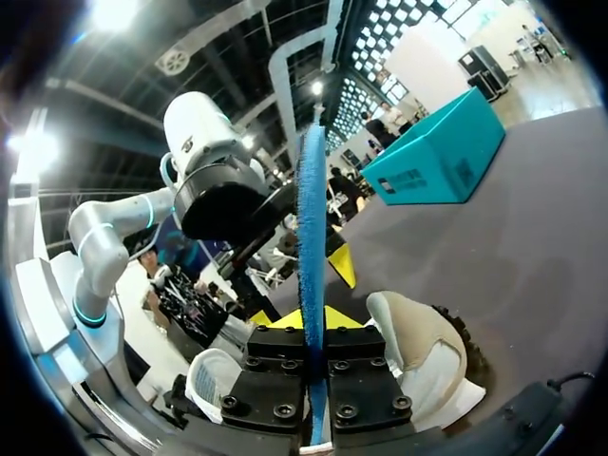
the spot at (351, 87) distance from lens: 612.8cm
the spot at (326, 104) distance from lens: 696.9cm
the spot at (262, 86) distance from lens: 505.3cm
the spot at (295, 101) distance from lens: 632.5cm
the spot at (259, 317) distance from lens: 18.5cm
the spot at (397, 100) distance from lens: 530.3cm
